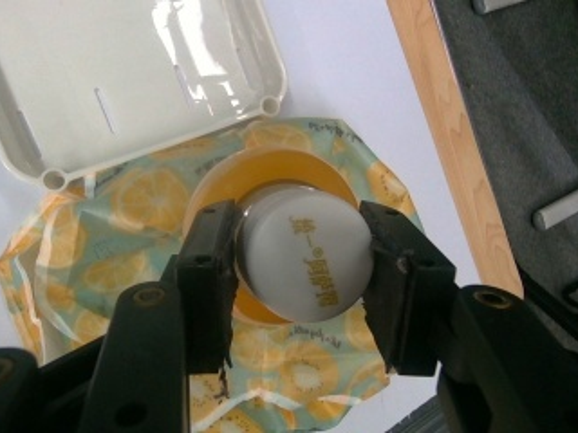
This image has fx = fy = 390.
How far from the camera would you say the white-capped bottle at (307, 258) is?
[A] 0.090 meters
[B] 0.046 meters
A
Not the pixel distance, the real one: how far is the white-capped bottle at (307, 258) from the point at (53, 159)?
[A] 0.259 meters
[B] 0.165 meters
A
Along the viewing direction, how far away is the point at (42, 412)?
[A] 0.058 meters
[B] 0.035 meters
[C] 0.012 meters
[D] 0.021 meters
A
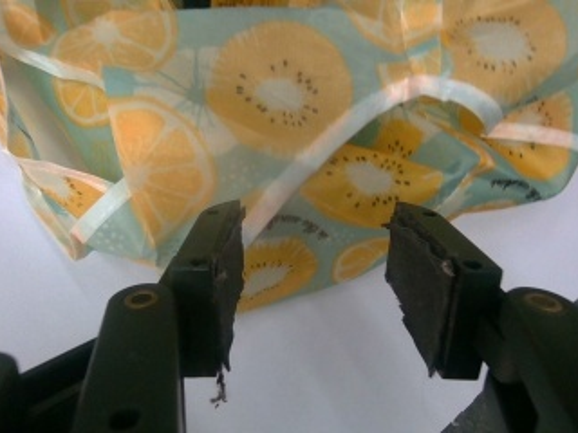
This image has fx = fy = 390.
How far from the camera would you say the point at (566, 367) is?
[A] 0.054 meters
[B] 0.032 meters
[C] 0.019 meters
A
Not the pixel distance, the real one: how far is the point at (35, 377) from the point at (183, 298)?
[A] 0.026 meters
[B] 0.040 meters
A
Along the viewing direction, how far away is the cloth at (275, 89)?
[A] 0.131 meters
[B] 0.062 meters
A
